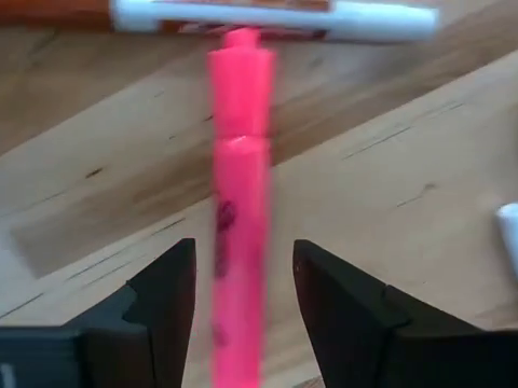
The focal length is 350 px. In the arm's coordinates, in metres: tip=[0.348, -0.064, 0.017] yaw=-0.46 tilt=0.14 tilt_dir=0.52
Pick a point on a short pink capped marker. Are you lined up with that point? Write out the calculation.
Short pink capped marker: pixel (237, 205)
Going straight down, the gripper lands at: (250, 258)
Offset right in the picture ≈ -0.004 m
Offset up in the picture ≈ 0.018 m
Picture right, in the arm's axes = (cos(yaw), sin(yaw)) = (cos(-0.46), sin(-0.46)) = (0.896, -0.444)
Picture up, in the arm's axes = (-sin(yaw), cos(yaw)) = (0.444, 0.896)
Move = offset right × picture right + offset up × picture up = -0.004 × (0.896, -0.444) + 0.018 × (0.444, 0.896) = (0.004, 0.018) m
New position = tip + move = (0.348, -0.064) + (0.004, 0.018) = (0.352, -0.046) m
Distance to move = √(0.004² + 0.018²) = 0.018 m
Lined up (within 0.02 m)? 0.018 < 0.02, so yes
